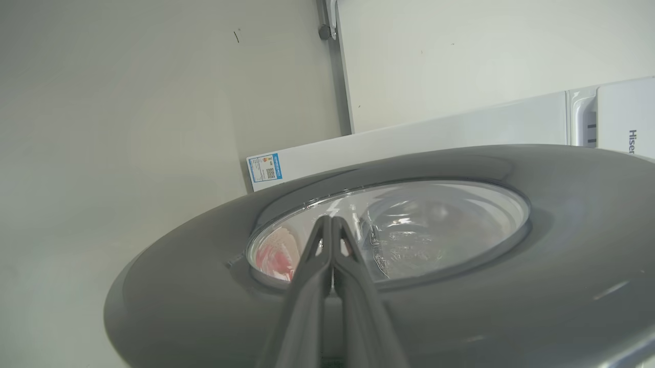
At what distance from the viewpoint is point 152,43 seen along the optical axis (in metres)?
0.417

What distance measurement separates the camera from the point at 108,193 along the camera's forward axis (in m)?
0.359

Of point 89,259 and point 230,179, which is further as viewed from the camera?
point 230,179

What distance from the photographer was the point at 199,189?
0.497 m

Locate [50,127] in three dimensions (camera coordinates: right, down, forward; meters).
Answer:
(-0.357, -0.089, 0.302)

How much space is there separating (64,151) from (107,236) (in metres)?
0.130

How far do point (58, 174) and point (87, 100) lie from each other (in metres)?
0.111

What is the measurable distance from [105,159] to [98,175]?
0.084ft

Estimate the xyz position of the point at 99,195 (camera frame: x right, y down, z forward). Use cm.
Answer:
(-33.0, -0.1, 35.0)

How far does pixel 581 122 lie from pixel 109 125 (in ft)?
2.278

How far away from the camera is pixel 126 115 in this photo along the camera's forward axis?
383mm

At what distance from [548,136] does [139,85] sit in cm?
64.7

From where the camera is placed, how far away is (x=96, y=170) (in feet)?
1.140

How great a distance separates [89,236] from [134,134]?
16.8 cm

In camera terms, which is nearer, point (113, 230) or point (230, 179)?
point (113, 230)

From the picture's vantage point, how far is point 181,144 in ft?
1.530

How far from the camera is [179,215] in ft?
1.502

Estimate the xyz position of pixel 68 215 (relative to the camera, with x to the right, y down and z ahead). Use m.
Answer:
(-0.345, 0.026, 0.317)

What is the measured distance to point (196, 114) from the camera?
19.49 inches

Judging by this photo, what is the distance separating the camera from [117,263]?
0.366 m
